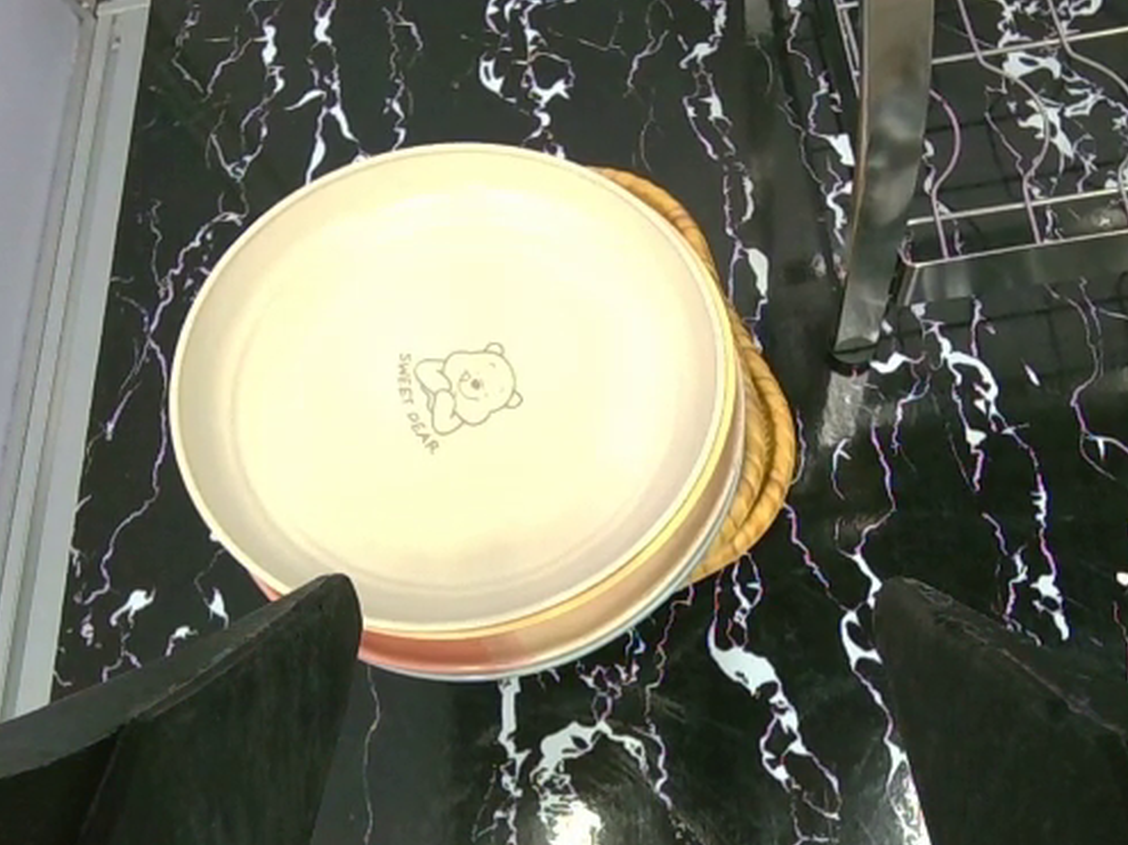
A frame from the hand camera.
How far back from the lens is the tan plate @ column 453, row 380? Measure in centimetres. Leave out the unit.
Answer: 34.2
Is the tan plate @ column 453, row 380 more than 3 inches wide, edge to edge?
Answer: Yes
